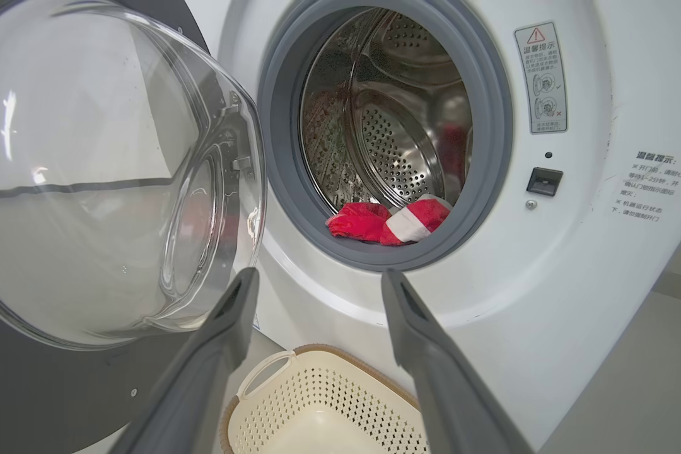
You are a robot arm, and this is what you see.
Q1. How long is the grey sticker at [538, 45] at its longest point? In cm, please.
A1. 8.1 cm

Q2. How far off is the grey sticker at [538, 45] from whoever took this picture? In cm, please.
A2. 22.7 cm

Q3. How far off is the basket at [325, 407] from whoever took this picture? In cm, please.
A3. 58.4 cm

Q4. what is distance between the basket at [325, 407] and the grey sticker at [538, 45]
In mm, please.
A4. 596 mm

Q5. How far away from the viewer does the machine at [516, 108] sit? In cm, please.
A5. 25.5 cm

